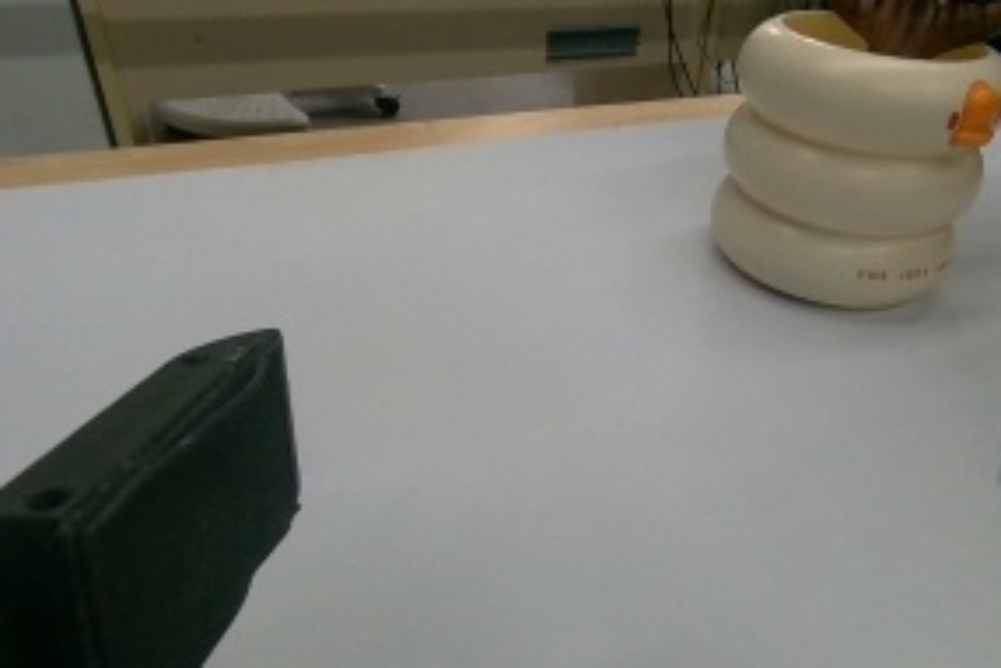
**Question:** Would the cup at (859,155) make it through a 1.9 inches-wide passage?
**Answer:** No.

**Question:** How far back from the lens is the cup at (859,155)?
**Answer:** 277 millimetres or so.

